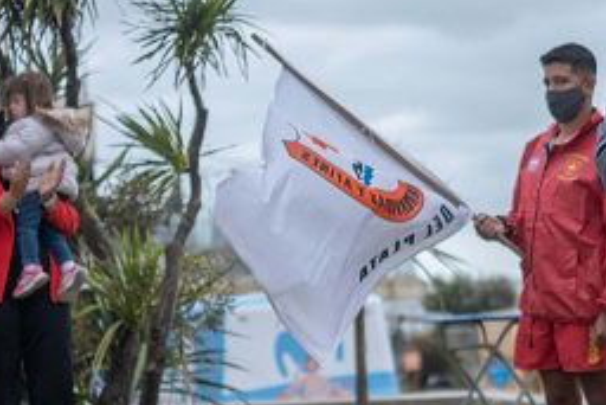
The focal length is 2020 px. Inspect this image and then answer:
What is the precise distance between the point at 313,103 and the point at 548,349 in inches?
75.5

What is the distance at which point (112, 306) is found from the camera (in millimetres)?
9947

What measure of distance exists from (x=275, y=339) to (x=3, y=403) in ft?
50.4

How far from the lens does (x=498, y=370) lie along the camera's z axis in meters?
30.2

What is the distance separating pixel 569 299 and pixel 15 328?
2.36 metres

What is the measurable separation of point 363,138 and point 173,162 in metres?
1.06

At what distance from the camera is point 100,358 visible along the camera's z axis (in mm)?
9695

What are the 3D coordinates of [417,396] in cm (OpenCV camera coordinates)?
(94, 159, 1654)

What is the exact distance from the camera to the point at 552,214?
811cm

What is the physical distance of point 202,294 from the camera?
1057cm

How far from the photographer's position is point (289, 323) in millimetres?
9344

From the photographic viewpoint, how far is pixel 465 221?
8994 mm

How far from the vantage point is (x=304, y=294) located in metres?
9.31

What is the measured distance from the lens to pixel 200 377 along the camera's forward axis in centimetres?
1061

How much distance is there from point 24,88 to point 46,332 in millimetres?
1035

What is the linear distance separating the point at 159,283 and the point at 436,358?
2932 centimetres

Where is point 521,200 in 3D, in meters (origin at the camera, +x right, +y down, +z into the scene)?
(0.91, -0.01, 8.42)

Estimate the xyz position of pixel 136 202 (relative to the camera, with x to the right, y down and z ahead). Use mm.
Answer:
(-872, 2, 10722)
